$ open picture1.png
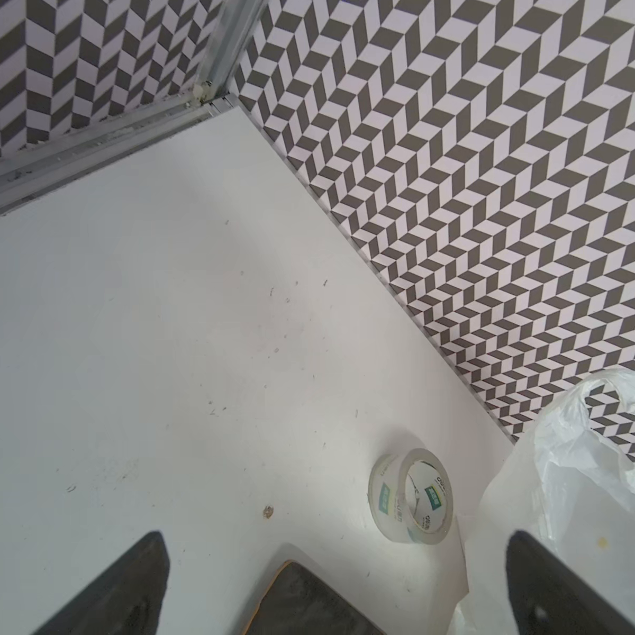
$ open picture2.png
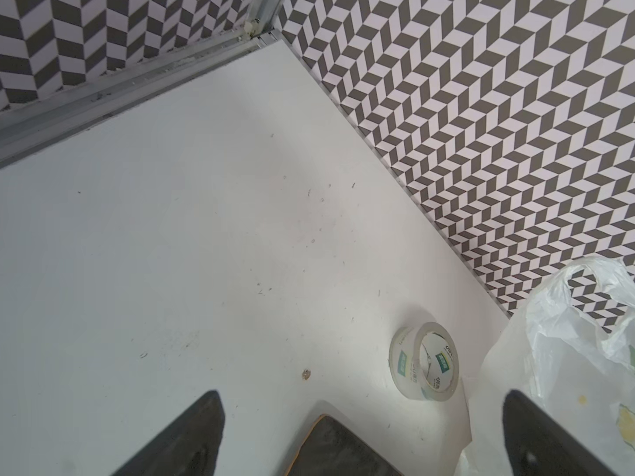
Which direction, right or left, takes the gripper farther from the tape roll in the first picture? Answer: Left
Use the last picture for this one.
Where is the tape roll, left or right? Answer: Right
